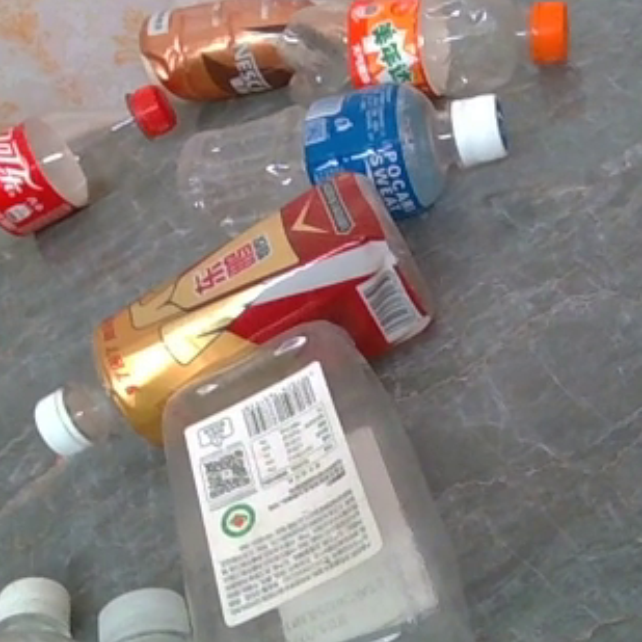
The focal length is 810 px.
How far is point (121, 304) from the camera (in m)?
0.465
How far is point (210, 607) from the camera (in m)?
0.271
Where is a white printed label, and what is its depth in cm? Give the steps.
Pixel: (287, 516)
Opposite edges: (204, 519), (354, 465)
Size in pixels = √((354 − 204)² + (519 − 465)²) = 159 px
True size ≈ 5.9 cm
Distance = focal length × true size ÷ size in pixels = 810 × 5.9 ÷ 159 = 30.1 cm
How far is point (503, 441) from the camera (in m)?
0.323
